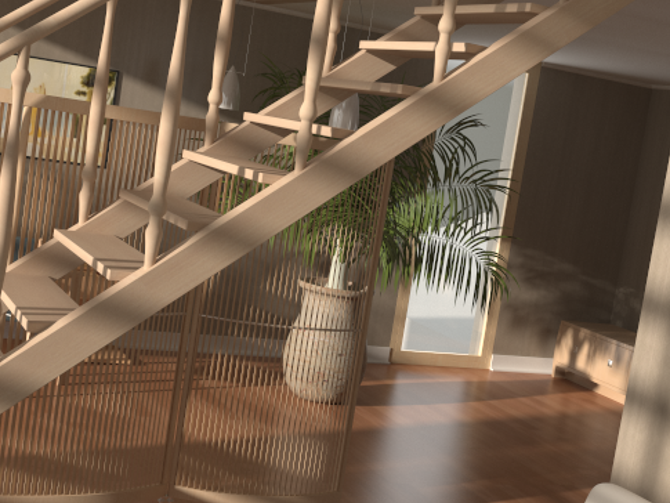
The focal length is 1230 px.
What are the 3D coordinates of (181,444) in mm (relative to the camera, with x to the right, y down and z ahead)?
(-620, 785, 5035)

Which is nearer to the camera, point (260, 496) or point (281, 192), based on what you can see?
point (281, 192)

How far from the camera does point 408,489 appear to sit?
5.97 metres

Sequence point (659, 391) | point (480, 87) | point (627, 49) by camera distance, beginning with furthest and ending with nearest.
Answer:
1. point (627, 49)
2. point (659, 391)
3. point (480, 87)

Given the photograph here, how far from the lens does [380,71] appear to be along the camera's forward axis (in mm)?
4800

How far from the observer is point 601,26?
6.16 meters

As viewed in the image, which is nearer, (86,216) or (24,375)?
(24,375)

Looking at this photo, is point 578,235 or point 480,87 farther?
point 578,235

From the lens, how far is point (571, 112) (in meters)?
9.42

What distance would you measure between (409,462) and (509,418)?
159 centimetres

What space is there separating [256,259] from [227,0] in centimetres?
418

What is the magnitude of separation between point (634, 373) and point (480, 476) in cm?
223

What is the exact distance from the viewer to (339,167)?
378cm

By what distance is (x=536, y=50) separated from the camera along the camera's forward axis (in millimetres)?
3990

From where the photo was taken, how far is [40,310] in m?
3.77

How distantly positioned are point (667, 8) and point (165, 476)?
2843mm

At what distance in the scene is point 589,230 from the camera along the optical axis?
9.66 metres

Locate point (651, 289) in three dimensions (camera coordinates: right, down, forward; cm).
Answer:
(112, 14, 429)

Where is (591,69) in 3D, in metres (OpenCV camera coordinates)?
(1.94, -1.37, 9.14)

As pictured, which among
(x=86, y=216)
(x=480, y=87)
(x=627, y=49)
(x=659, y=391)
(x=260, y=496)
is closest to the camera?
(x=480, y=87)

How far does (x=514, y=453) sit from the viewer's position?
275 inches

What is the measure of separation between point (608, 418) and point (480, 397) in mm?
901

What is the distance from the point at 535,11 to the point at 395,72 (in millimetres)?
4772
